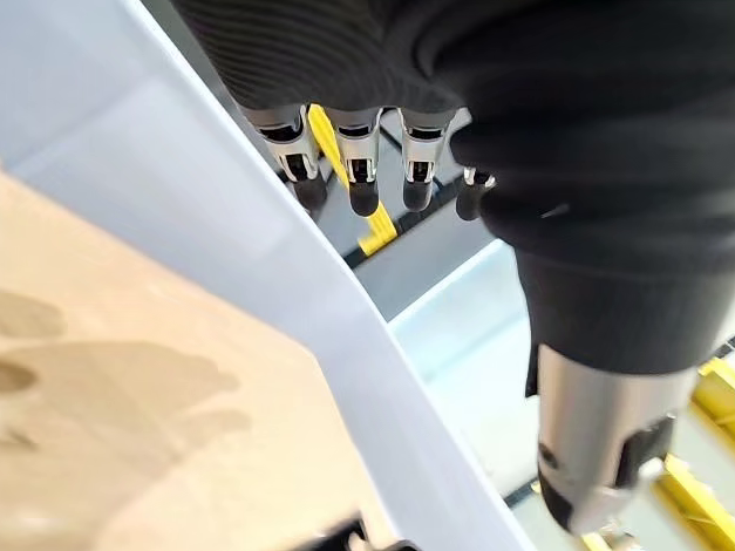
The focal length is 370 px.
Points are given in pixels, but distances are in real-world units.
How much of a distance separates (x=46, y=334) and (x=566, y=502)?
6.49 inches

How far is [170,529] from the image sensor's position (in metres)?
0.117

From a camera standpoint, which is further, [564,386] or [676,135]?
[564,386]

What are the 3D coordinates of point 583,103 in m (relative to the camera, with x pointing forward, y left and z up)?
(0.047, -0.027, 0.022)

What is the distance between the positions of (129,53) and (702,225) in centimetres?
24.9

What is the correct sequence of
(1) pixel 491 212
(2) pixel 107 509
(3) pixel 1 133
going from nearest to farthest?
(1) pixel 491 212 → (2) pixel 107 509 → (3) pixel 1 133

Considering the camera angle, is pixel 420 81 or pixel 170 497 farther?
pixel 170 497

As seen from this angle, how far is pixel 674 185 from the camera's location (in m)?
0.047

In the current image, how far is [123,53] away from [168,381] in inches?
6.66

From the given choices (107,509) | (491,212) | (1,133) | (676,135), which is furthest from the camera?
(1,133)

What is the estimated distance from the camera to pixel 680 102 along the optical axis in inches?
1.67

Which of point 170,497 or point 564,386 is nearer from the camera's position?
point 564,386

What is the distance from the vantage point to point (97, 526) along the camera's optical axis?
101 millimetres

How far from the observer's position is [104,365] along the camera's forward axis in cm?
13.8

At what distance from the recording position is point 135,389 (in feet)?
0.460

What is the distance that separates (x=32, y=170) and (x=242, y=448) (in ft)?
0.593

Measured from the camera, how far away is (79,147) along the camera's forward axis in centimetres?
20.7

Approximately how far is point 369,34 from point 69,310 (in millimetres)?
148

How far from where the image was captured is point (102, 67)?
0.195 metres

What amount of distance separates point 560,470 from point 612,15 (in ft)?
0.264

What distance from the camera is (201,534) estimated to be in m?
0.123

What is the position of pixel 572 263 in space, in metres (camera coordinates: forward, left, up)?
(0.057, -0.032, 0.002)

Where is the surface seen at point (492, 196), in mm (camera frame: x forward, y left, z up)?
(65, -22, 14)
